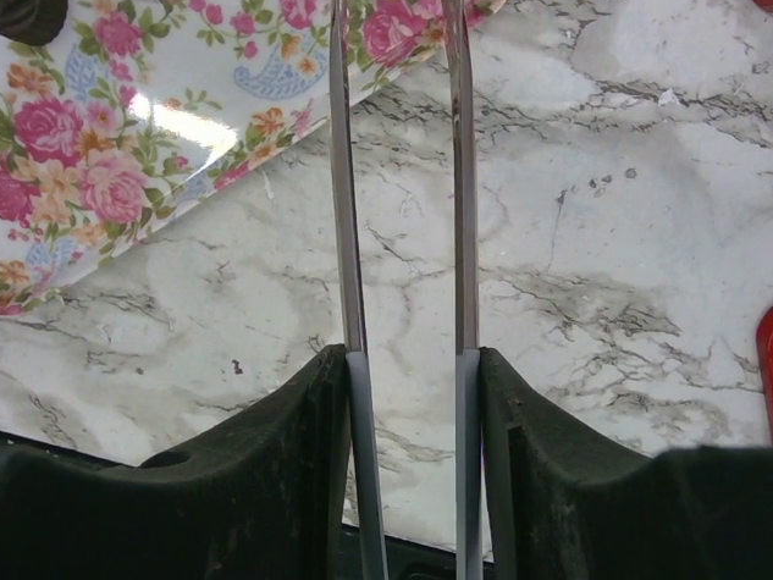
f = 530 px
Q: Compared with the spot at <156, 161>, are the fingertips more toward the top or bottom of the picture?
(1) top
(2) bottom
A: 2
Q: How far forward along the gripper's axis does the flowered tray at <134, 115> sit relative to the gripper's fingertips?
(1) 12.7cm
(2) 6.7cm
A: 1
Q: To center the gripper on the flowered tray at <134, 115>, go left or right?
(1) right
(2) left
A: 2
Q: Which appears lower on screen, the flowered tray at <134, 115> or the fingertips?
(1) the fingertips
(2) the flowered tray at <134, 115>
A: 1
